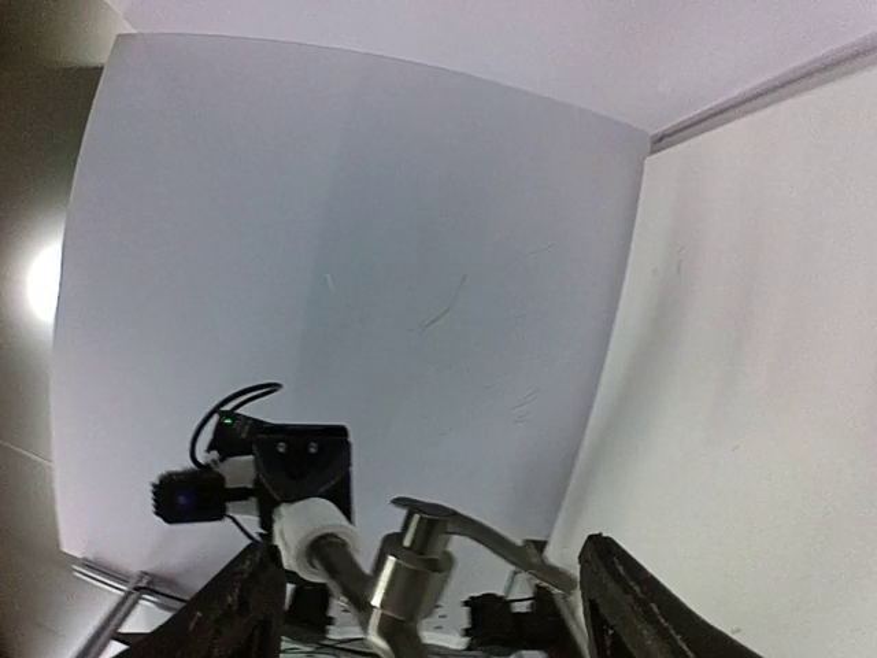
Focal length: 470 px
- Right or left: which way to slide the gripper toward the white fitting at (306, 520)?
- left
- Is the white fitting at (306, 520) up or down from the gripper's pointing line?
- down
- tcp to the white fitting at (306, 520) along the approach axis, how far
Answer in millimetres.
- approximately 94 mm
